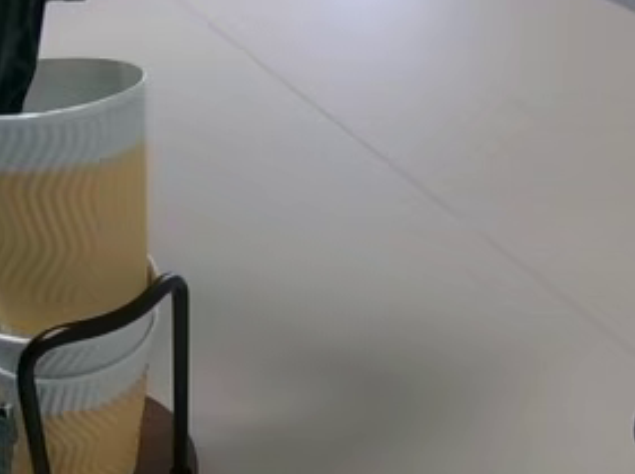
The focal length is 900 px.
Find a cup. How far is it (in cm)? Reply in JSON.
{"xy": [50, 179], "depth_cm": 26.0}
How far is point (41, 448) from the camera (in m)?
0.30
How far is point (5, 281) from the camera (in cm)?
28.7
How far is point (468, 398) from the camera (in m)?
0.43
